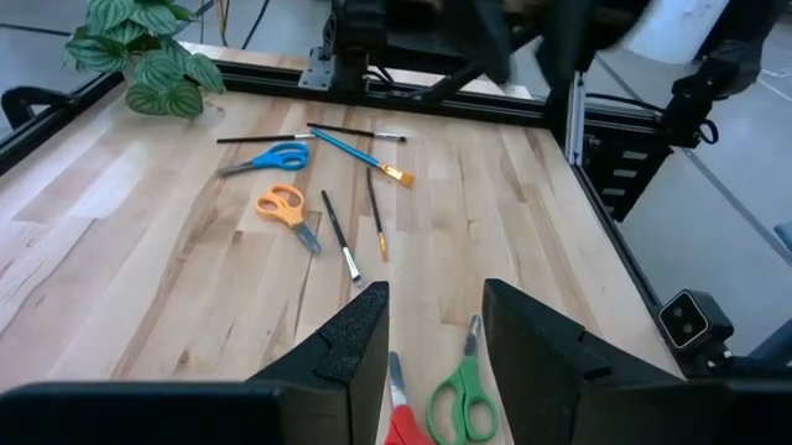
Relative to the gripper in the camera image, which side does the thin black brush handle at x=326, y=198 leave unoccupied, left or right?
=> right
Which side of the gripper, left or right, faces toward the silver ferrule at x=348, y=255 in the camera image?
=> left
